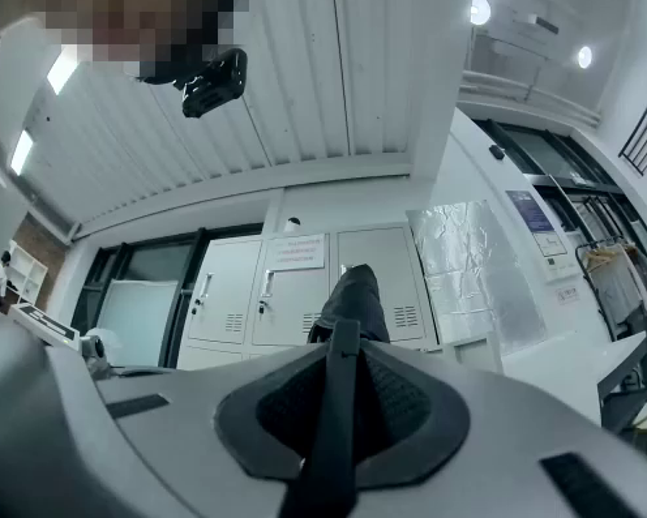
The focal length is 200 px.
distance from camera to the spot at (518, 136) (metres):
2.22
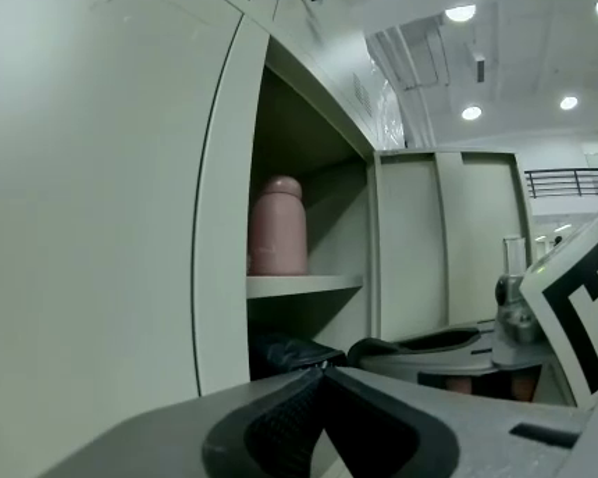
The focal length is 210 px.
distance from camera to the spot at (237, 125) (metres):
0.12
